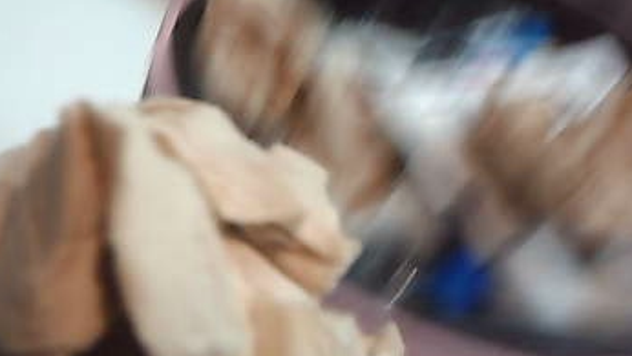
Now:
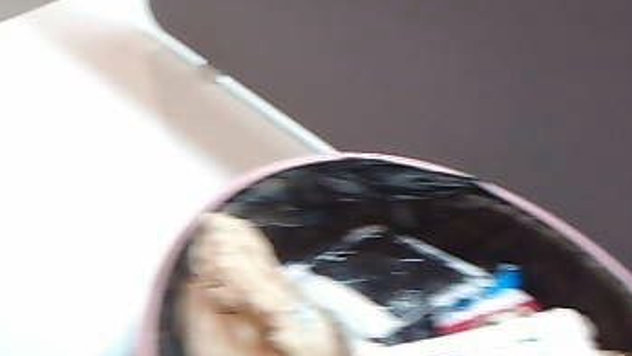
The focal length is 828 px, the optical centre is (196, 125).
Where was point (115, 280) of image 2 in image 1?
hidden
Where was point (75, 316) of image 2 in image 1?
hidden
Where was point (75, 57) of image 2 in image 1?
out of view
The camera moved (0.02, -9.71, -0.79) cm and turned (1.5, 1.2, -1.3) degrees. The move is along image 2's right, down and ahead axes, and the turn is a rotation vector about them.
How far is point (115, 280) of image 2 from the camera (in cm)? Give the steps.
In image 1: hidden, so can't triangulate
Depth by eye ≈ 67.3 cm
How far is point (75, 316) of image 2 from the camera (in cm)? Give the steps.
In image 1: hidden, so can't triangulate
Depth by eye ≈ 64.1 cm
